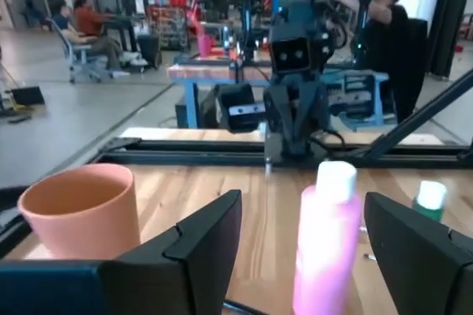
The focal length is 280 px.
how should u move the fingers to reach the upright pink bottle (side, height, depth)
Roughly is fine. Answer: right by 2 centimetres; down by 7 centimetres; forward by 8 centimetres
